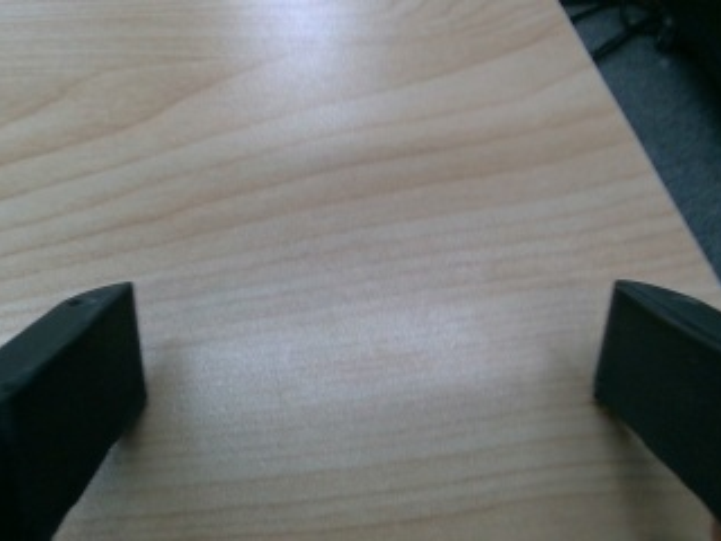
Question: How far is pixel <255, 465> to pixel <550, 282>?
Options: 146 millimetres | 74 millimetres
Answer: 74 millimetres

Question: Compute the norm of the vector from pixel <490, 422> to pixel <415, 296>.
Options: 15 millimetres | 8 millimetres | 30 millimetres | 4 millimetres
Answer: 30 millimetres

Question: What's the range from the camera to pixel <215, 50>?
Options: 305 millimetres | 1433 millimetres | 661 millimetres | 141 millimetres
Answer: 141 millimetres

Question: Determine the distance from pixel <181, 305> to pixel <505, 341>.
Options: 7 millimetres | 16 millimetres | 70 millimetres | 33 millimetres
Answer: 70 millimetres

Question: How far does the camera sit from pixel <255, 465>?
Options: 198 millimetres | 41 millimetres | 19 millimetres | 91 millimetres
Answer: 91 millimetres

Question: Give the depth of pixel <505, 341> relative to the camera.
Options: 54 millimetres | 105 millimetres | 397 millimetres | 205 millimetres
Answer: 105 millimetres

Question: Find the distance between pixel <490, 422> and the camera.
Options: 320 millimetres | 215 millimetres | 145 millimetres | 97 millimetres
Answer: 97 millimetres

